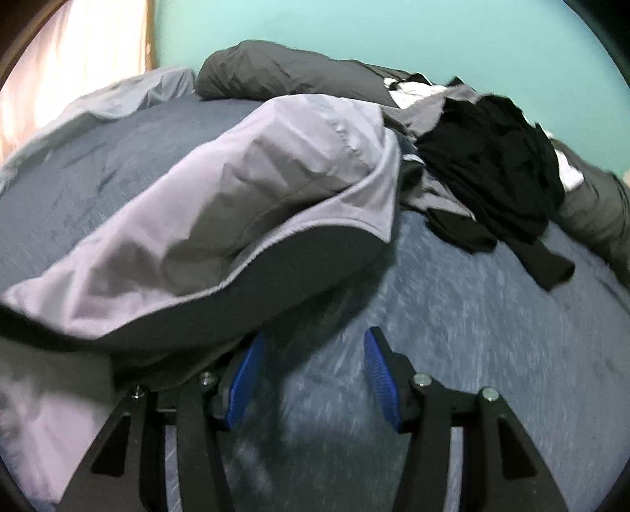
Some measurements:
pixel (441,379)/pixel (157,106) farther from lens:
pixel (157,106)
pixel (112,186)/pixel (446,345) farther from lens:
pixel (112,186)
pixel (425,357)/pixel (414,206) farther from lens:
pixel (414,206)
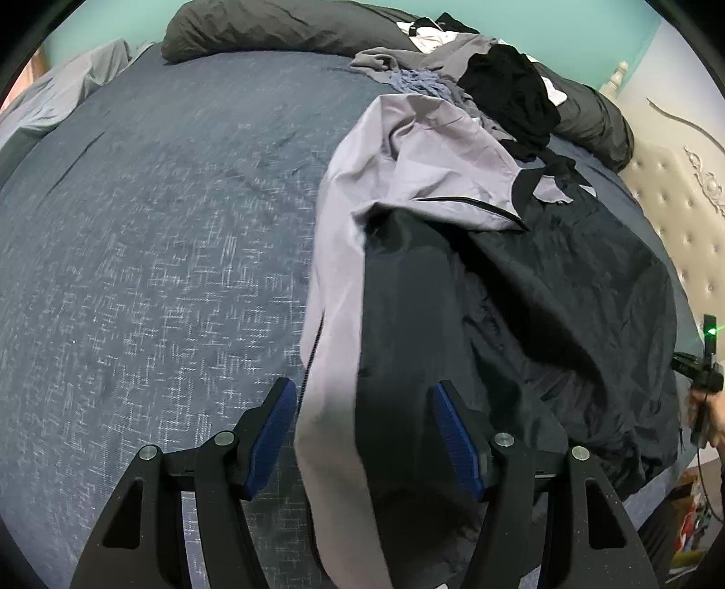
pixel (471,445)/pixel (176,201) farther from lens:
pixel (176,201)
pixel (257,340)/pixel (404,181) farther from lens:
pixel (404,181)
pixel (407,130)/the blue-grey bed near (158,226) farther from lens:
pixel (407,130)
